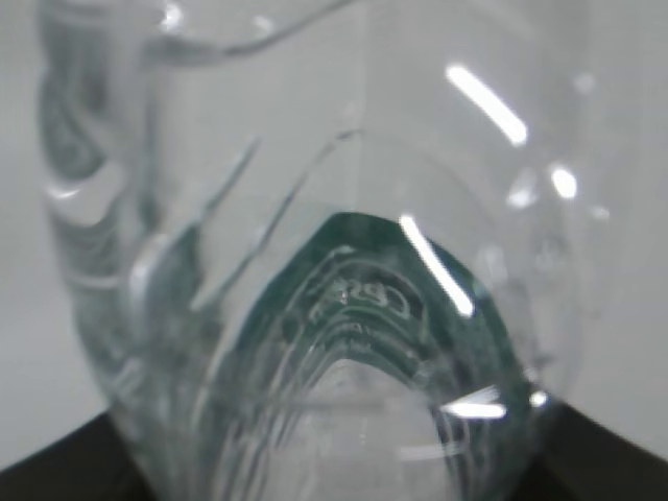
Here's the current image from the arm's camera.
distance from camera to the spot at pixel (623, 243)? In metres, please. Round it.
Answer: ~0.36 metres
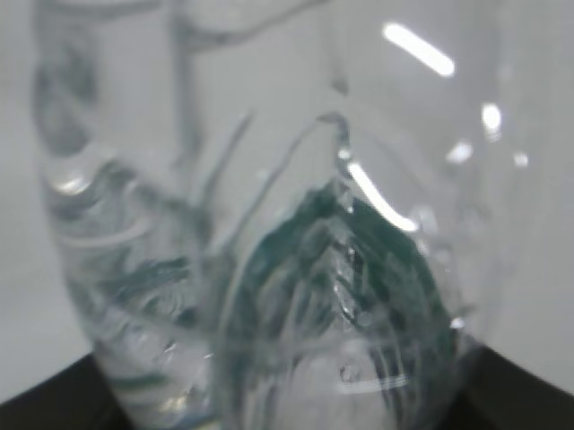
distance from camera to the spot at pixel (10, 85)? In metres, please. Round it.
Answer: ~0.21 metres
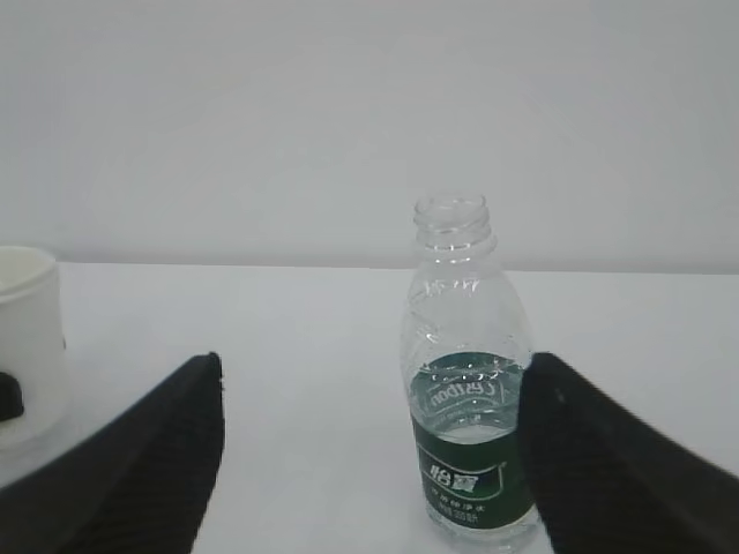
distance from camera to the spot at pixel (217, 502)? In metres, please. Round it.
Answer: ~0.32 metres
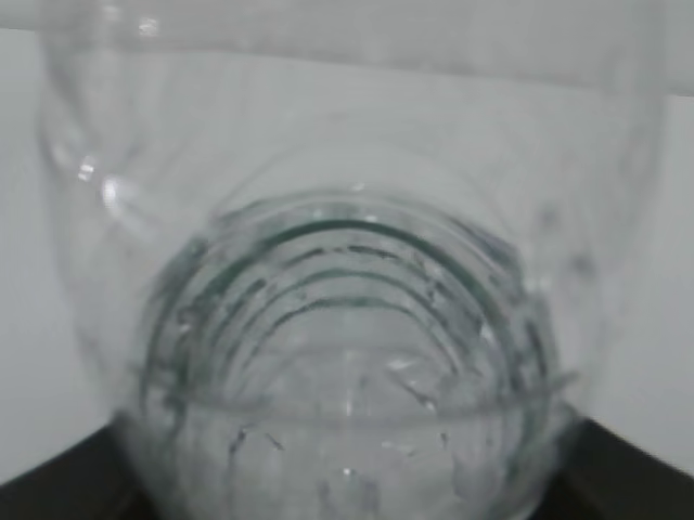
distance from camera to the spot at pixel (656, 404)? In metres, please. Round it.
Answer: ~0.22 metres
